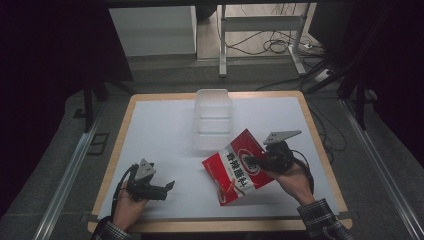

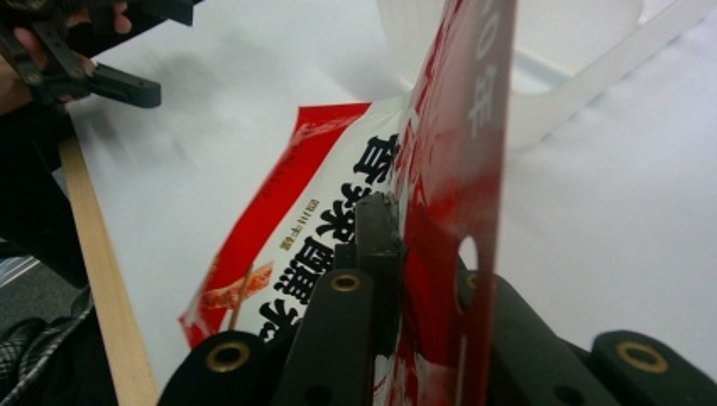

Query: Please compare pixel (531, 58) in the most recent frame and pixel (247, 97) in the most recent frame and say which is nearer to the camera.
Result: pixel (531, 58) in the most recent frame
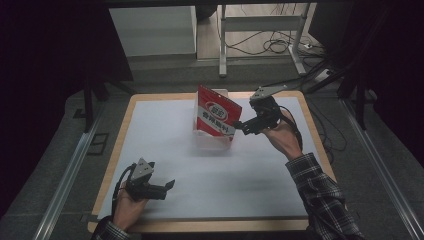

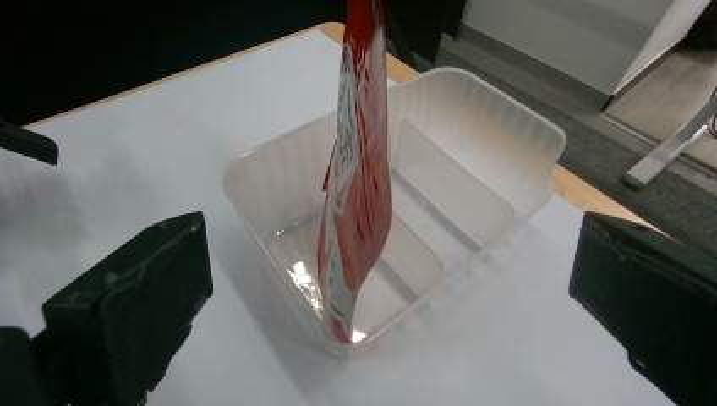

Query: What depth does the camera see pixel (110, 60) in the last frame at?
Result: 58.8 cm
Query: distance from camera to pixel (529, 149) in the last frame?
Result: 30.4 cm
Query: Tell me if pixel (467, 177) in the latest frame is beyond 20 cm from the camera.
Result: yes
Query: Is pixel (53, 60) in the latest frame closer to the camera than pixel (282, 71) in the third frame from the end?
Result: no
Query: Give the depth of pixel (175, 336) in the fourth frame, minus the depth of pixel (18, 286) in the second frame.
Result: -101.8 cm
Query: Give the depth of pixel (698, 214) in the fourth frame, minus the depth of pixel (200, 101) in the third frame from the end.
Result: 85.1 cm
